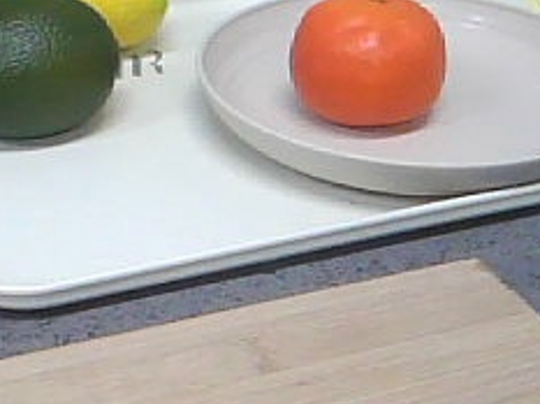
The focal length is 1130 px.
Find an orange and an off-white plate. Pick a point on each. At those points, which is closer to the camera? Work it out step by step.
Orange: pixel (369, 54), depth ≈ 48.5 cm
Off-white plate: pixel (534, 101), depth ≈ 55.6 cm
Compare the depths: 48.5 < 55.6
Closer: orange
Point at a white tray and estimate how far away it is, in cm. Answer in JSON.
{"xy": [147, 198], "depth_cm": 46.7}
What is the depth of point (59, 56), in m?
0.477
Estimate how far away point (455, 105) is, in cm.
55.2
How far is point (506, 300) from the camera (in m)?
0.387
